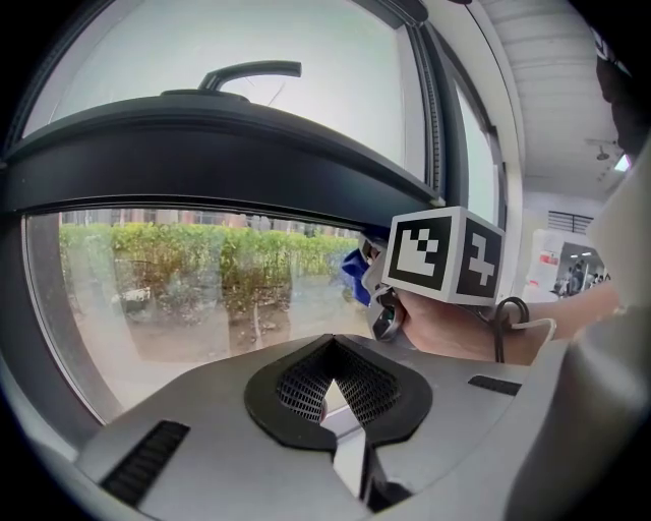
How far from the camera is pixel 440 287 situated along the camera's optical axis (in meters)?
0.08

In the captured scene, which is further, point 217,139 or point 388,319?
point 388,319

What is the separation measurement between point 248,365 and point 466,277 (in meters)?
0.14

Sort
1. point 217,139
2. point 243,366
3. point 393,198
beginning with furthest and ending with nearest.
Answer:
point 393,198
point 217,139
point 243,366

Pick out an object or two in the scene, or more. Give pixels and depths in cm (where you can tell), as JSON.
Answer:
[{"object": "glass", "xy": [204, 275]}, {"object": "cloth", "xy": [356, 273], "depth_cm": 25.6}]

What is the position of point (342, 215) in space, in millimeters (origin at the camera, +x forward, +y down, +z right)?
(185, -54, 16)

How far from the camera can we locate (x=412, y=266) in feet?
0.34

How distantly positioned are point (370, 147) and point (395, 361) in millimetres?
323

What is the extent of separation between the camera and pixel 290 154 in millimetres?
136

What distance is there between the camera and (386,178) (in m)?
0.20

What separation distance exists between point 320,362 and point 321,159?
190mm

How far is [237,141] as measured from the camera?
109 mm

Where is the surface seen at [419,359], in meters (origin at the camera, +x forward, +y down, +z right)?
(0.064, 0.053, 0.047)

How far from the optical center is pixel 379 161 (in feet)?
0.59

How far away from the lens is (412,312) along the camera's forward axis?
0.13 metres

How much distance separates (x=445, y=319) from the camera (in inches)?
4.31

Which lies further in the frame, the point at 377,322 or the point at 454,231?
the point at 377,322

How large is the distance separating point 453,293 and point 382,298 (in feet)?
0.28
